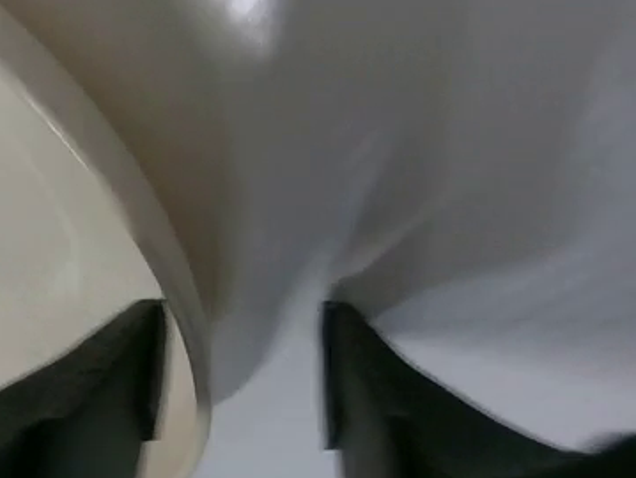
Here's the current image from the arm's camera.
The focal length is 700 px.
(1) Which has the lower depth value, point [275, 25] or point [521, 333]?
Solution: point [275, 25]
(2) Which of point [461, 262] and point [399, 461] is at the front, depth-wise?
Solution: point [399, 461]
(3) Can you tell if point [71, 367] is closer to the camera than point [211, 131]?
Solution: yes
